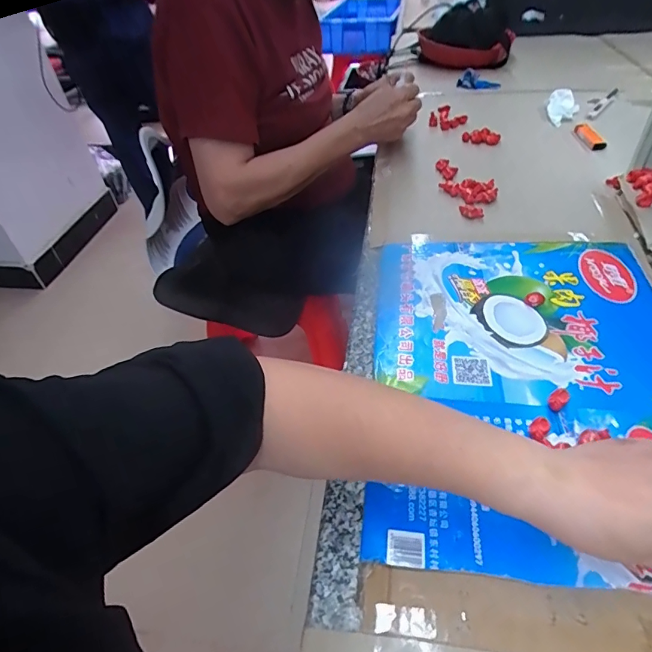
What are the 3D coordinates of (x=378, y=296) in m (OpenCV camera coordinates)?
(0.063, -0.034, 0.521)

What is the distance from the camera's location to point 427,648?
0.274 meters

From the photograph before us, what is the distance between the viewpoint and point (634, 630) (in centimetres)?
27.1

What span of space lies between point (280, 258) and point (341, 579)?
718 mm

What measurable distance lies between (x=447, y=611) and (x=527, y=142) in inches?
29.62

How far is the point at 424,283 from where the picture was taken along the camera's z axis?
51.9cm

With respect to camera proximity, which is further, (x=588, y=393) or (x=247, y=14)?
(x=247, y=14)

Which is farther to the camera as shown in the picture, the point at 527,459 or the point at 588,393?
the point at 588,393

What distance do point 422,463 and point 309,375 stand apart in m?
0.089

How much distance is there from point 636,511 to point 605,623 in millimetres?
88

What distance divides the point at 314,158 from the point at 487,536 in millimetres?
597

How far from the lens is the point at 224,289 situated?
100.1cm

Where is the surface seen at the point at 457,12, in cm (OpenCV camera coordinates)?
(32.1, -76.2, 107.0)

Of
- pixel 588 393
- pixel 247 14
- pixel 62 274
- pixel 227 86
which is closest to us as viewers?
pixel 588 393

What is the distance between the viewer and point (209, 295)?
1000 millimetres

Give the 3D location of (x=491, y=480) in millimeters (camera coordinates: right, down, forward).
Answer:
(99, 92, 262)

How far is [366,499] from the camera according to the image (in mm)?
346

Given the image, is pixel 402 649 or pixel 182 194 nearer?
pixel 402 649

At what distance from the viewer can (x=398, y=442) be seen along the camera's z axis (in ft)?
0.869

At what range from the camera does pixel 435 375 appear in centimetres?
42.1

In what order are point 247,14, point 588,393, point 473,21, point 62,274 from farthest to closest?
point 62,274 > point 473,21 > point 247,14 > point 588,393

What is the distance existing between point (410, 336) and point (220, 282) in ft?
2.138

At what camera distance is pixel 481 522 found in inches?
12.64
